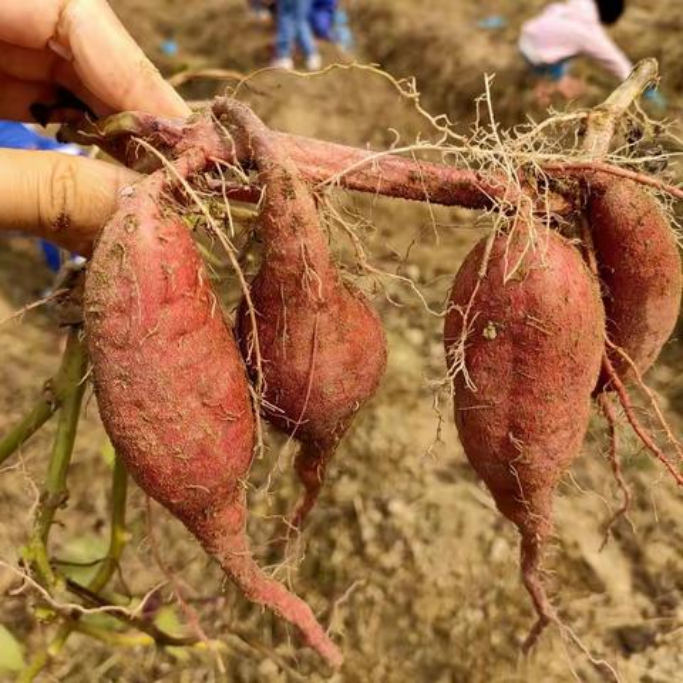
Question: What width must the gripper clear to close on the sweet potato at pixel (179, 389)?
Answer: roughly 0.054 meters

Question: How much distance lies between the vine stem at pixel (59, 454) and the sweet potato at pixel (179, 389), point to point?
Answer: roughly 0.108 meters

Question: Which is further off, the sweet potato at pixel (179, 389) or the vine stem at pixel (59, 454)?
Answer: the vine stem

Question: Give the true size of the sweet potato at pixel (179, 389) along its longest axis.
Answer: roughly 0.184 meters

